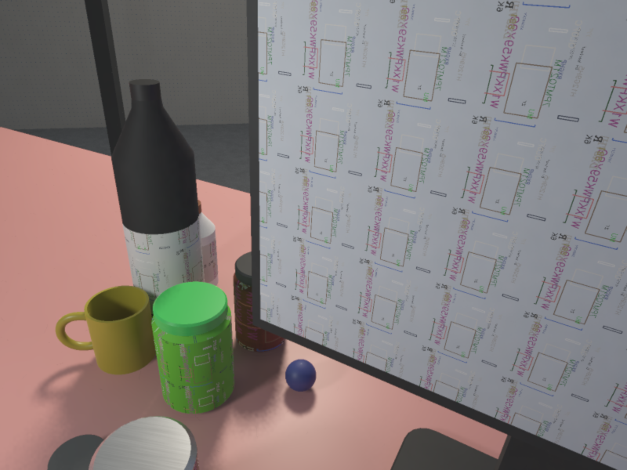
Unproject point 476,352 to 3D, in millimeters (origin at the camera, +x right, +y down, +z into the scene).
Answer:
(110, 79, 310)

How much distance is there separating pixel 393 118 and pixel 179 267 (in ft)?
1.18

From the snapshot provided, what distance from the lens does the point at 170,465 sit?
324mm

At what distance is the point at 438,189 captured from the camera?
0.28 metres

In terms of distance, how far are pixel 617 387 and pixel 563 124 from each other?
16.1 cm

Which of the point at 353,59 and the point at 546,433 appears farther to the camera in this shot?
the point at 546,433

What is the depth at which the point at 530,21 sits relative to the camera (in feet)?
0.72

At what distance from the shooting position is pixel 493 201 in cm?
26.3

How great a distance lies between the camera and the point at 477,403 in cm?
32.7

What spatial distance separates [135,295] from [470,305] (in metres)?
0.41

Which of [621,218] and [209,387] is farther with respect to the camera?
[209,387]

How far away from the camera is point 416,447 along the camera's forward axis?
0.46m

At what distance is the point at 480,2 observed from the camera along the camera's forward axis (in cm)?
22.6

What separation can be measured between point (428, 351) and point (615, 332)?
11.6 centimetres

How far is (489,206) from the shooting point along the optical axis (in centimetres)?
26.5

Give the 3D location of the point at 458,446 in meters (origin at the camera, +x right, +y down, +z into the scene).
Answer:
(0.146, 0.213, 0.464)

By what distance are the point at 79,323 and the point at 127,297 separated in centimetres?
10.3

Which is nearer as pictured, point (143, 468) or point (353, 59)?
point (353, 59)

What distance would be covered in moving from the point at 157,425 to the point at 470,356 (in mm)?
238

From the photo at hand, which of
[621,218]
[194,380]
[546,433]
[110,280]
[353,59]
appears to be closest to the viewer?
[621,218]

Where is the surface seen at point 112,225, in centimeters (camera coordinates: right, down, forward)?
(-36.6, -1.6, 83.9)

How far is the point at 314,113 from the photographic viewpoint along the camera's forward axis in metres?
0.30

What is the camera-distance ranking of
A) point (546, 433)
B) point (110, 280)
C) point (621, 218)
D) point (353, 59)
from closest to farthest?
point (621, 218), point (353, 59), point (546, 433), point (110, 280)
